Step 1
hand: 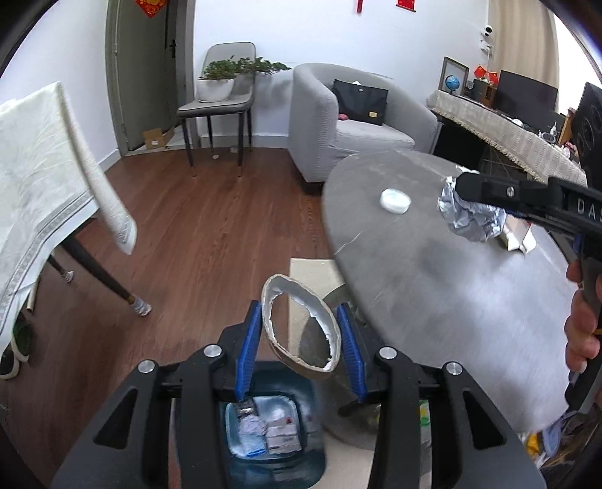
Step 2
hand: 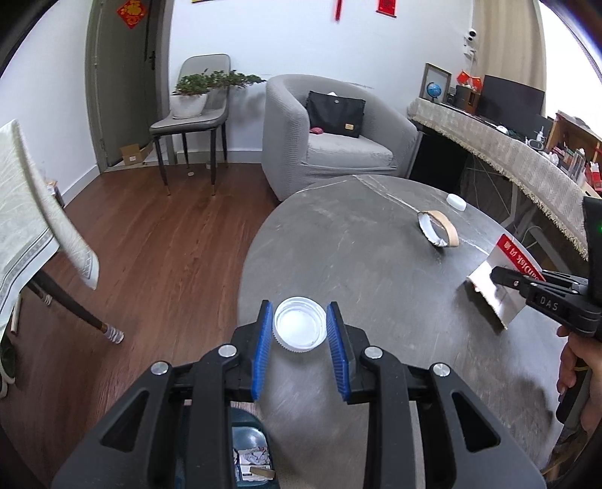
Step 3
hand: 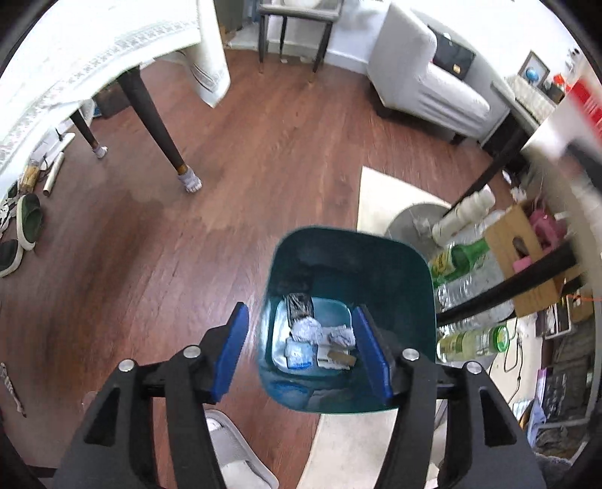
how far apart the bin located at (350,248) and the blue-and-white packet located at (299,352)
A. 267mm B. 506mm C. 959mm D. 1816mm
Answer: A. 267mm
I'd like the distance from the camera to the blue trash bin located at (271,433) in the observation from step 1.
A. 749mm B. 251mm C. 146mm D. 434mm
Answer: D. 434mm
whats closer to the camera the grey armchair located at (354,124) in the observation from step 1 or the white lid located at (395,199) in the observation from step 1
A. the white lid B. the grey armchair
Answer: A. the white lid
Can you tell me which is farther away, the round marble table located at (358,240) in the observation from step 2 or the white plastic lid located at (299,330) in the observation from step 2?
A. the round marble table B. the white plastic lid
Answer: A. the round marble table
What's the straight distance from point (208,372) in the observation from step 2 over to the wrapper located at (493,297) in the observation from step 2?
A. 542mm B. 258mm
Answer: B. 258mm
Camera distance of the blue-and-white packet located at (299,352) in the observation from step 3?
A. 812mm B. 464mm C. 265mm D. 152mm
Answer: B. 464mm
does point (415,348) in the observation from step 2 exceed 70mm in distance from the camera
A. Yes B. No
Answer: A. Yes
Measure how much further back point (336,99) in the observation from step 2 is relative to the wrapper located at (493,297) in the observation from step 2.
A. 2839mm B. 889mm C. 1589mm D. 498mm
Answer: B. 889mm
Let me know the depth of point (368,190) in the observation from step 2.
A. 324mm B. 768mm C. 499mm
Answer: A. 324mm
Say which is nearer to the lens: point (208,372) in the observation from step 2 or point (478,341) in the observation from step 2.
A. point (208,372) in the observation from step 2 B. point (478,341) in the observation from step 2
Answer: A. point (208,372) in the observation from step 2
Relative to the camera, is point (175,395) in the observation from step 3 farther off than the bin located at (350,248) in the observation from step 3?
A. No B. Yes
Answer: A. No
